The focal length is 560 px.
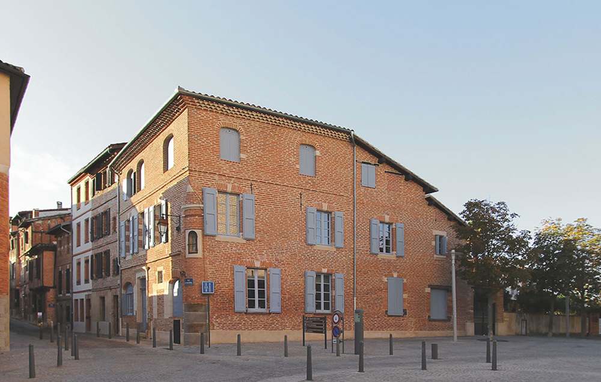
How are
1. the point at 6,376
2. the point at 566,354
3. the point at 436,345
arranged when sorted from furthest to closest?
the point at 566,354 > the point at 436,345 > the point at 6,376

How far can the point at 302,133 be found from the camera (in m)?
25.7

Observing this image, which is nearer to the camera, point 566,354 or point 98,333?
point 566,354

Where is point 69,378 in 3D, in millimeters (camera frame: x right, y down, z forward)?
(-5210, 4234, 12609)

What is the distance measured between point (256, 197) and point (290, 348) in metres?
6.53

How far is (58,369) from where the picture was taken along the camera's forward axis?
14.2 m

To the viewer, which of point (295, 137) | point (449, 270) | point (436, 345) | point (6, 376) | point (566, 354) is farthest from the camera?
point (449, 270)

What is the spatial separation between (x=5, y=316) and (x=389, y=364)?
13275 millimetres

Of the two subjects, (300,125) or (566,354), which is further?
(300,125)

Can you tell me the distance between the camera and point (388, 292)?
91.1 ft

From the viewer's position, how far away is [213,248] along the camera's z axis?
2209 centimetres

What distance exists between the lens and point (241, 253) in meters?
22.8

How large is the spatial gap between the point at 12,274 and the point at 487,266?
179 feet

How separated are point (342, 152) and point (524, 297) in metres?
17.3

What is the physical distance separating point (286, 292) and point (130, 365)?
32.0 ft

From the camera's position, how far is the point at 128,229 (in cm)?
2956

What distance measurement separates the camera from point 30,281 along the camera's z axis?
5166 cm

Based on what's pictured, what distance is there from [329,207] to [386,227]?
4.04 meters

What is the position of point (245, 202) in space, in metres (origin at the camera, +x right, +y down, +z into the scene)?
(-2.29, 0.49, 23.28)

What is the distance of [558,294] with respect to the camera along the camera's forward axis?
33.6 m

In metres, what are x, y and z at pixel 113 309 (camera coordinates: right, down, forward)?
(-10.77, 6.80, 32.19)

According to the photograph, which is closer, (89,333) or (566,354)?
(566,354)

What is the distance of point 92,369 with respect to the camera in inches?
564
